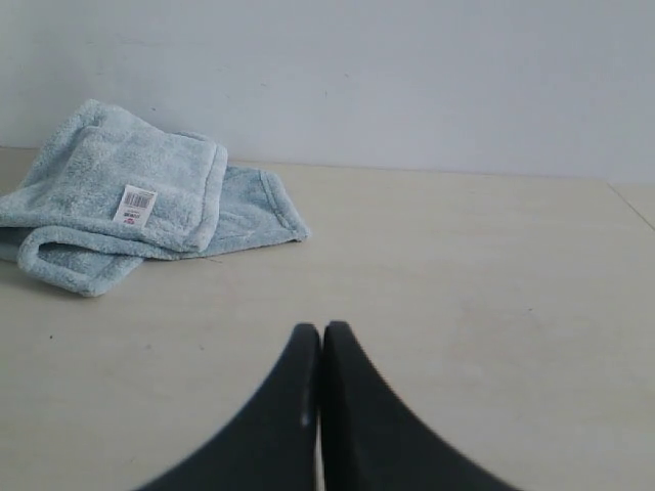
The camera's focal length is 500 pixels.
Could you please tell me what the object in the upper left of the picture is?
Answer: A folded light blue towel
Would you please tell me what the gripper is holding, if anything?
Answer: The gripper does not appear to be holding anything.
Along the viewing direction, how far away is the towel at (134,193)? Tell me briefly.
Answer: The towel at (134,193) is at a depth of 19.1 inches.
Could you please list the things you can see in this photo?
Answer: A light blue towel with a white barcode tag, a pale tabletop, a plain light wall behind it, and the dark fingers of the gripper.
